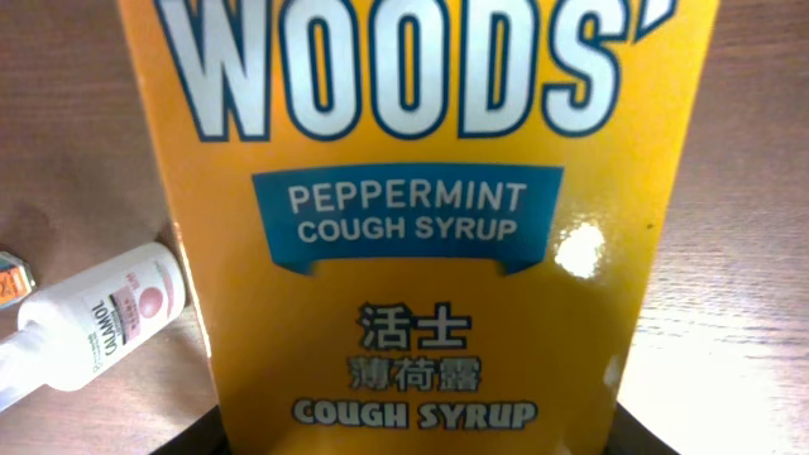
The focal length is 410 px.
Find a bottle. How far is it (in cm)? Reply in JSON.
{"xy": [91, 316], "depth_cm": 23.6}
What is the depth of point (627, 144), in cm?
4.2
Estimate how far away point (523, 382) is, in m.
0.054
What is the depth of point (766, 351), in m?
0.249
